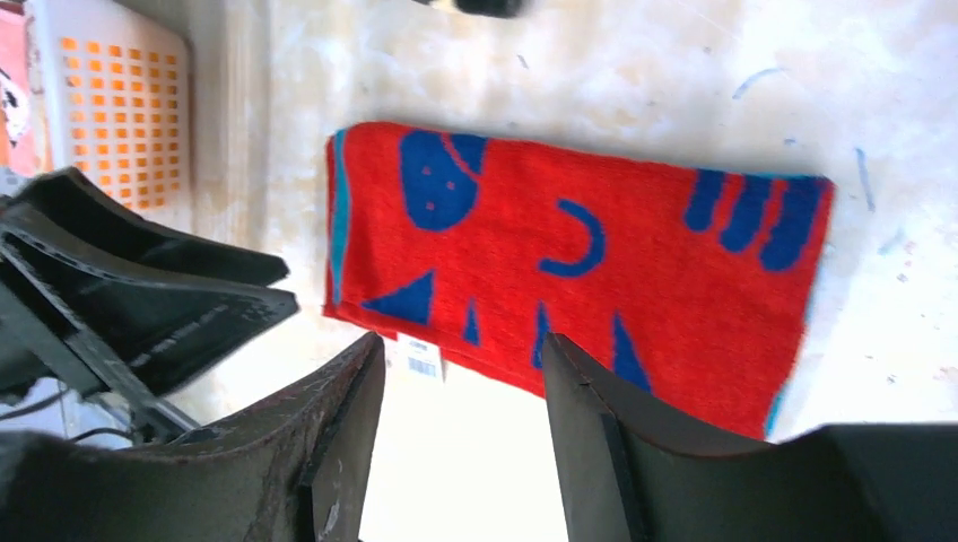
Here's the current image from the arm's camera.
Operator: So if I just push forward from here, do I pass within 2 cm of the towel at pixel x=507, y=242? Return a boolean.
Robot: false
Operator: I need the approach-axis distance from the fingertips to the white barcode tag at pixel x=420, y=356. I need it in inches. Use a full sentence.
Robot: Along the tool axis, the white barcode tag at pixel x=420, y=356 sits beyond the tool tip by 3.1 in.
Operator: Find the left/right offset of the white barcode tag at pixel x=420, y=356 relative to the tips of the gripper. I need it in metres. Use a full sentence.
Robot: Centering the tool tip on the white barcode tag at pixel x=420, y=356 calls for a sideways translation of 0.033 m left.
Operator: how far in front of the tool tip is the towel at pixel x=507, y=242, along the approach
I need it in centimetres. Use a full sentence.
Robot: Projected onto the approach axis, the distance from the fingertips to the towel at pixel x=507, y=242 comes to 9.0 cm.
